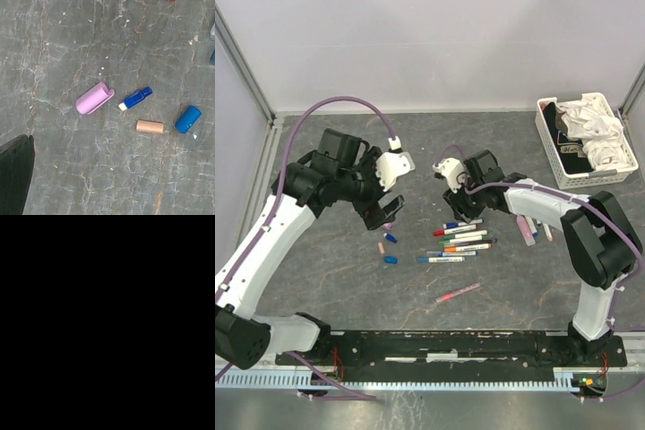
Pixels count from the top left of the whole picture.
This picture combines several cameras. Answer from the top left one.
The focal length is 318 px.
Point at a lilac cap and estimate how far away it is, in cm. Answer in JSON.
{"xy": [95, 100], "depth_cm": 35.5}
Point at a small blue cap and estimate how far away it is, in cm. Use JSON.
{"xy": [136, 98], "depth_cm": 35.5}
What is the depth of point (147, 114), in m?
0.369
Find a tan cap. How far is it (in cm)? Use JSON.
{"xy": [150, 128], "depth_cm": 36.0}
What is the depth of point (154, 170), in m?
0.376
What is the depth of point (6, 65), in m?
0.386
